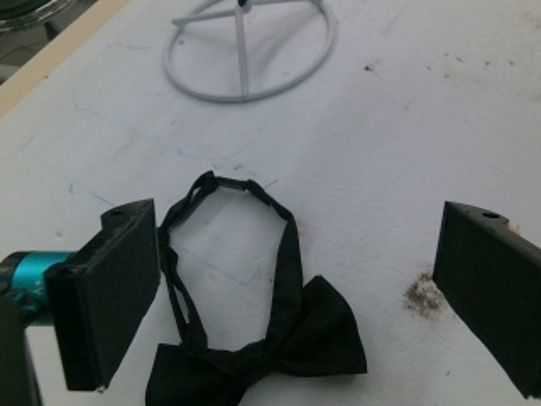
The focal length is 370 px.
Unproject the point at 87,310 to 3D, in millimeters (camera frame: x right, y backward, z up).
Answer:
(-33, -64, -19)

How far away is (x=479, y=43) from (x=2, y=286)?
28.6 cm

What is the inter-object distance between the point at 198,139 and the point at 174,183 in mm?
35

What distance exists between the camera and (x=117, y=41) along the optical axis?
0.31 metres

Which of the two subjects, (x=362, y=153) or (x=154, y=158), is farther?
(x=154, y=158)

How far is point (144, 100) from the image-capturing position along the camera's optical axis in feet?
0.88

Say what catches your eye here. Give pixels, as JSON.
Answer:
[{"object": "black bow tie", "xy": [274, 334]}]

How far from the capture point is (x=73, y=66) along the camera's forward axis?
302 mm

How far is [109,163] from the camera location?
0.24 metres

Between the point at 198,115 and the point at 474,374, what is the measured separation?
0.696ft

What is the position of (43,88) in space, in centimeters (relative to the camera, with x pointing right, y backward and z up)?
(-18.8, -29.5, 9.5)

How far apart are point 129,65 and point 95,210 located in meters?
0.13

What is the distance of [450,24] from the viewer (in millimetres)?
258

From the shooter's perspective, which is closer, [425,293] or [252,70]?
[425,293]

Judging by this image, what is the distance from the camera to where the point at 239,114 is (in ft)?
0.81

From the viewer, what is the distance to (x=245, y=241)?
200mm

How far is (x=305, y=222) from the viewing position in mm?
200

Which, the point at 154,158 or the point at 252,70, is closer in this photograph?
the point at 154,158
